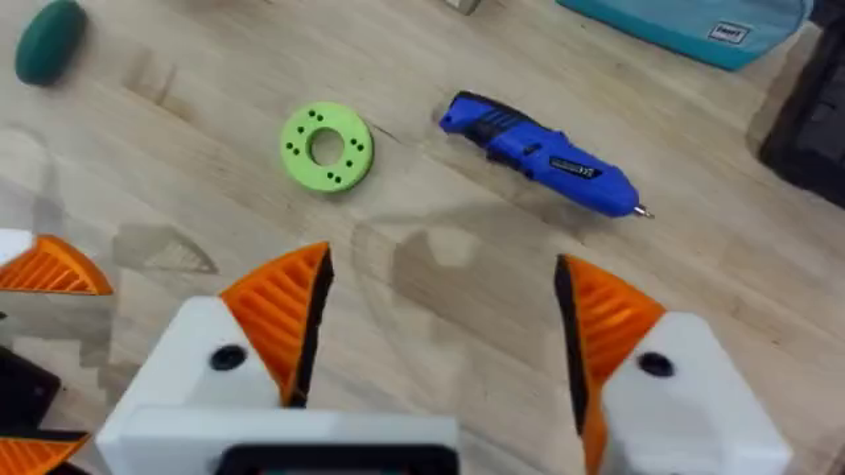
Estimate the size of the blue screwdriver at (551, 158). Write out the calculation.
True size ≈ 20.4 cm
Opposite edges: (449, 107), (641, 203)
Size in pixels = √((641 - 449)² + (203 - 107)²) = 215 px
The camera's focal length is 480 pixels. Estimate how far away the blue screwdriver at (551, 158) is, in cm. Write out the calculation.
Depth = focal length · true size / size in pixels = 480 · 20.4 / 215 = 45.5 cm
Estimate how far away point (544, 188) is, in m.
0.495
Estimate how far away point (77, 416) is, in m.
0.495
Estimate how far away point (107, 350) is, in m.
0.493
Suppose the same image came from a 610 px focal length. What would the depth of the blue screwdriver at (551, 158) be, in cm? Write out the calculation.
Depth = focal length · true size / size in pixels = 610 · 20.4 / 215 = 57.9 cm
